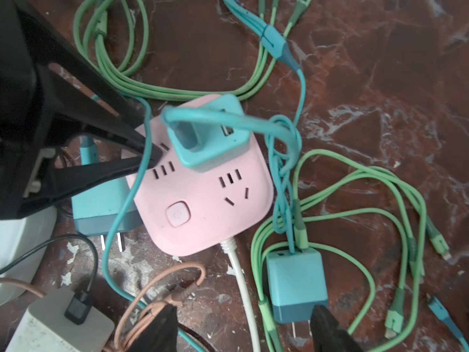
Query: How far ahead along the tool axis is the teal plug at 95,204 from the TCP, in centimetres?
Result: 7.6 cm along the approach axis.
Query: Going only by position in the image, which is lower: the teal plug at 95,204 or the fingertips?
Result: In the image, the fingertips appear lower than the teal plug at 95,204.
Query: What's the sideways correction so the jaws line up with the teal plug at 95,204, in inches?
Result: My estimate is 4.1 in left.
